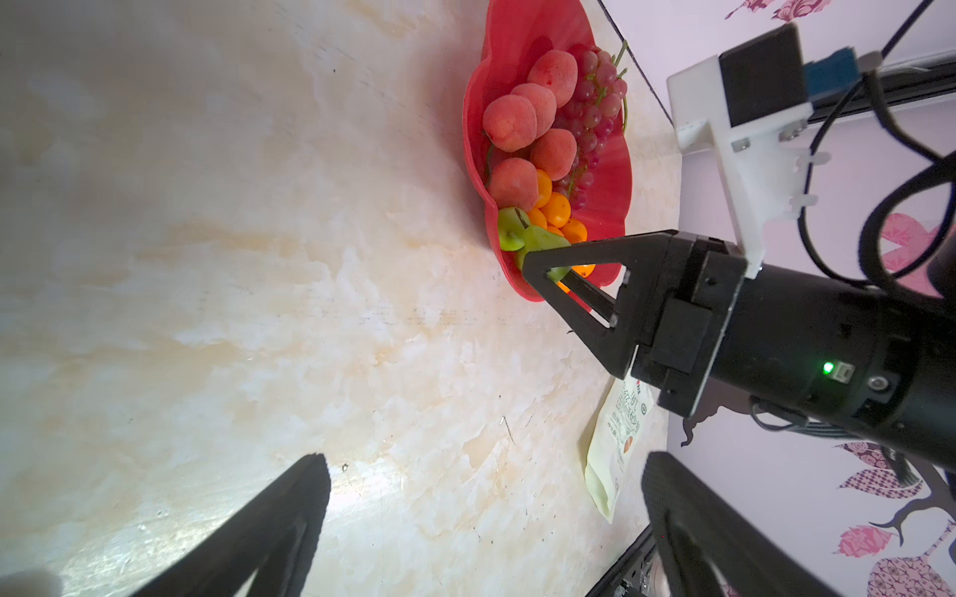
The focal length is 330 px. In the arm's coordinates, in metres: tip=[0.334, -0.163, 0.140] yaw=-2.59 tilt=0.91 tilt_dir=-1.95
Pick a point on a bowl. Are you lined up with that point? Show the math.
Bowl: at (517, 31)
Spot straight below the gripper: (311, 388)
Gap right in the image ≈ 0.131 m
Gap up in the image ≈ 0.236 m
Image right, in the arm's axes = (cos(yaw), sin(yaw)) = (cos(-2.59), sin(-2.59)) = (-0.852, -0.524)
Image up, in the arm's axes = (-sin(yaw), cos(yaw)) = (0.524, -0.852)
Move = gap right × image right + gap up × image up = 0.131 × (-0.852, -0.524) + 0.236 × (0.524, -0.852) = (0.012, -0.270) m
Goal = tip + move = (0.334, -0.163) + (0.012, -0.270) = (0.346, -0.433) m
Distance to move = √(0.012² + (-0.270)²) = 0.270 m
Lined up (within 0.02 m)? 0.270 ≥ 0.02, so no
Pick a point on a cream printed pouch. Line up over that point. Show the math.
Cream printed pouch: at (618, 439)
Spot straight below the gripper: (311, 388)
Gap right in the image ≈ 0.388 m
Gap up in the image ≈ -0.136 m
Image right, in the arm's axes = (cos(yaw), sin(yaw)) = (cos(-2.59), sin(-2.59)) = (-0.852, -0.524)
Image up, in the arm's axes = (-sin(yaw), cos(yaw)) = (0.524, -0.852)
Move = gap right × image right + gap up × image up = 0.388 × (-0.852, -0.524) + (-0.136) × (0.524, -0.852) = (-0.402, -0.087) m
Goal = tip + move = (0.334, -0.163) + (-0.402, -0.087) = (-0.068, -0.250) m
Distance to move = √((-0.402)² + (-0.087)²) = 0.411 m
Lined up to begin with (within 0.02 m)? 0.411 ≥ 0.02, so no
